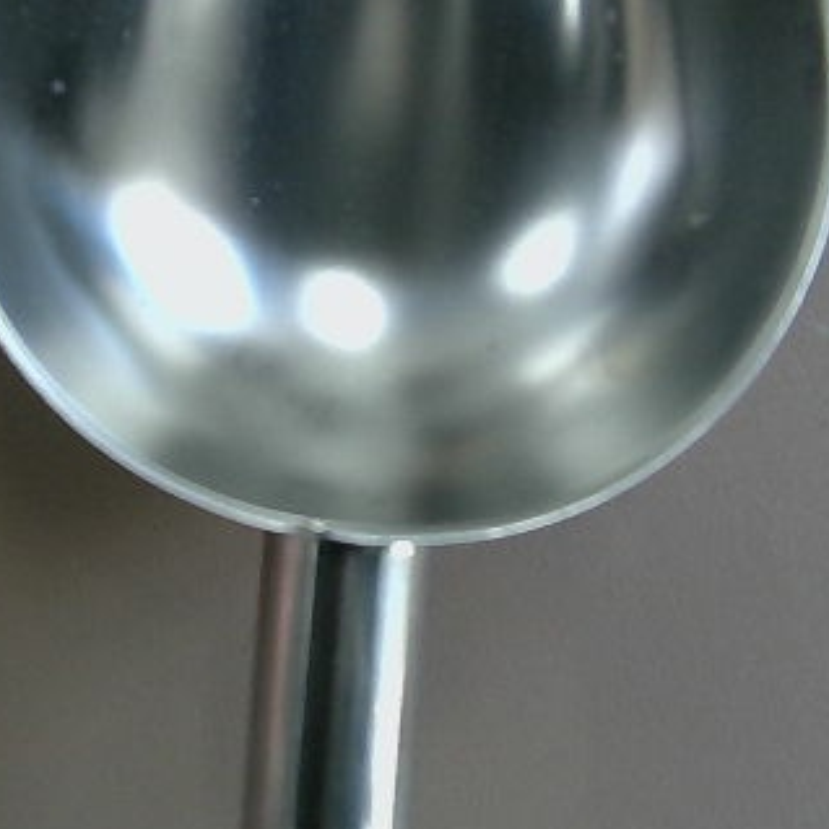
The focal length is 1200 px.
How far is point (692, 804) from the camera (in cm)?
18.2
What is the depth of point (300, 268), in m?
0.131
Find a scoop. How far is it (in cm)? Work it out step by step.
Location: (388, 115)
Endpoints: (3, 348), (773, 348)
Apparent size = 773 - 3 = 770 px
True size ≈ 7.9 cm
Depth = focal length × true size / apparent size = 1200 × 7.9 / 770 = 12.3 cm
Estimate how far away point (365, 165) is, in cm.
13.3
